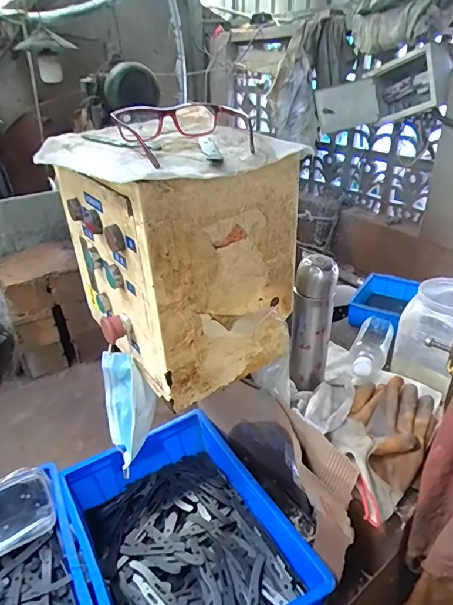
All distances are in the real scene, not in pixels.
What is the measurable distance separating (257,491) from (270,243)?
0.462 metres

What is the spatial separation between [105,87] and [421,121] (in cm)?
186.9

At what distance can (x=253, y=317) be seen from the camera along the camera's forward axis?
1.754 ft

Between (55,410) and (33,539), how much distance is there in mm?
1241

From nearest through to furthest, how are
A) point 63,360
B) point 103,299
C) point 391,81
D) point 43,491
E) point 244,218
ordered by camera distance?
point 244,218 < point 103,299 < point 43,491 < point 63,360 < point 391,81

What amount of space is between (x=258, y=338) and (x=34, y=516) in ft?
1.757

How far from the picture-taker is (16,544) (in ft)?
2.375

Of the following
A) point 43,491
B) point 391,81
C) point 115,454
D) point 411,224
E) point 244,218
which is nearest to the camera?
point 244,218

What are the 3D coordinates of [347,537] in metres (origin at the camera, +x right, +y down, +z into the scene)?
(0.162, 0.315, 0.563)

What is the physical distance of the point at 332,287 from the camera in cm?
63.8

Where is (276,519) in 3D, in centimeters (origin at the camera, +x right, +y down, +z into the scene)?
(8.3, 36.2, 70.1)

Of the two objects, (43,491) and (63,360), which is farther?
(63,360)

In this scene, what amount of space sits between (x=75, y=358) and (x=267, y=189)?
195.4 centimetres

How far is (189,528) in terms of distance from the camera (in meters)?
0.740

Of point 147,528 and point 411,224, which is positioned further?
point 411,224

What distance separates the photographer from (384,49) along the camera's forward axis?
2.418 m

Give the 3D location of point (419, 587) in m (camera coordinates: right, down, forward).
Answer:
(0.231, 0.342, 0.504)

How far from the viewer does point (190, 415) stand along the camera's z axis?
0.858m

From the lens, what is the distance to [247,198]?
17.75 inches

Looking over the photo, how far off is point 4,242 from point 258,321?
205.8 cm

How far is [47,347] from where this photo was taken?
81.62 inches

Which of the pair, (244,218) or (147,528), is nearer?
(244,218)

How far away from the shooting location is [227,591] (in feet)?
2.098
